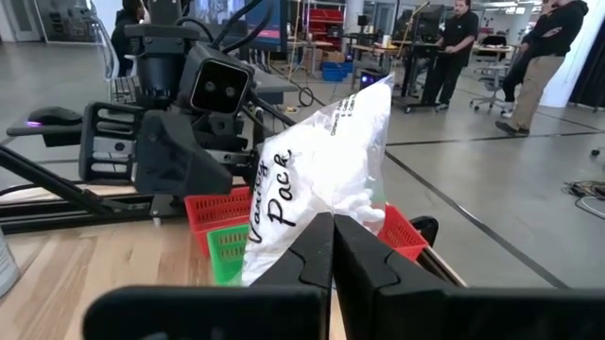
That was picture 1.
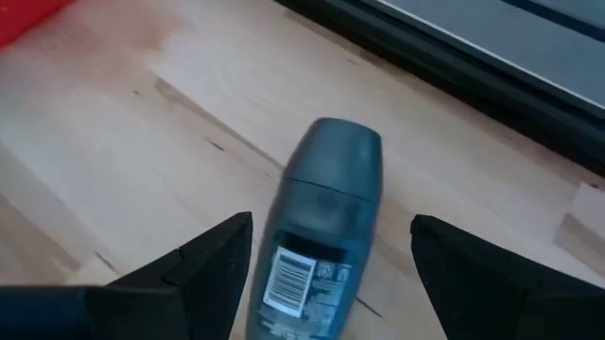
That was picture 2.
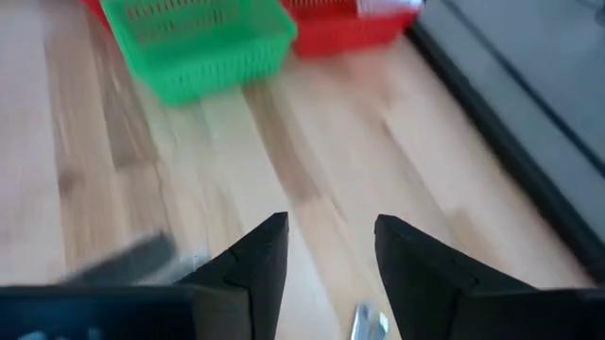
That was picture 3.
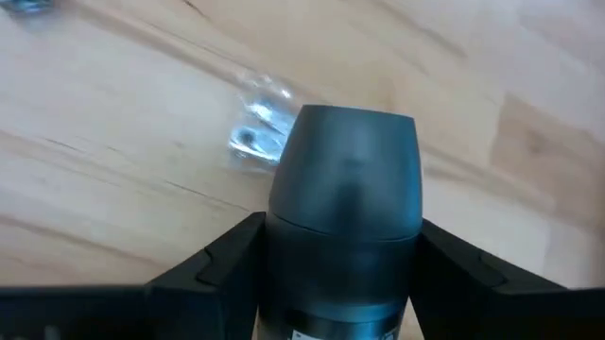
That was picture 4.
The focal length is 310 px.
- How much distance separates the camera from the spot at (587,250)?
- 0.18 m
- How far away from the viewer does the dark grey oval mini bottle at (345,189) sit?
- 0.07 m
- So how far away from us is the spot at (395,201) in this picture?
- 0.08 m
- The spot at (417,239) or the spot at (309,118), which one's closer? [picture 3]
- The spot at (417,239)
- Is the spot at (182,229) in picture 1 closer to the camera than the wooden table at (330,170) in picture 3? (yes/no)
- No
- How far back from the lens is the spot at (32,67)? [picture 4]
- 0.11 m
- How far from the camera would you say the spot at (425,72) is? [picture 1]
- 5.11 m
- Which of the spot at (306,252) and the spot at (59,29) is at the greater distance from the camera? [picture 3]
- The spot at (59,29)
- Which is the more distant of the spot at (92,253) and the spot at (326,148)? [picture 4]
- The spot at (92,253)
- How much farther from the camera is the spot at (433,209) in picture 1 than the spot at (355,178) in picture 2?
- 2.27 m
